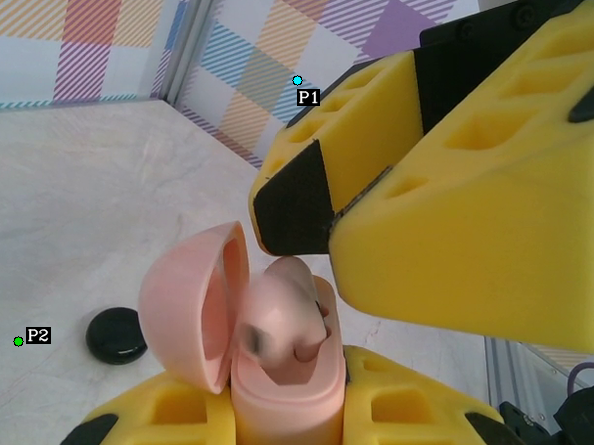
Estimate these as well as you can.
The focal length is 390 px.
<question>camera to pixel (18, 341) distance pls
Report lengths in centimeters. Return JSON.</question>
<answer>{"value_cm": 27.2}</answer>
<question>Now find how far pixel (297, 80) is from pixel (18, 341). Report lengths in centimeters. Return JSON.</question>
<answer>{"value_cm": 58.3}</answer>
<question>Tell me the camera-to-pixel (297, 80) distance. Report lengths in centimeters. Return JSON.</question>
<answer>{"value_cm": 69.6}</answer>
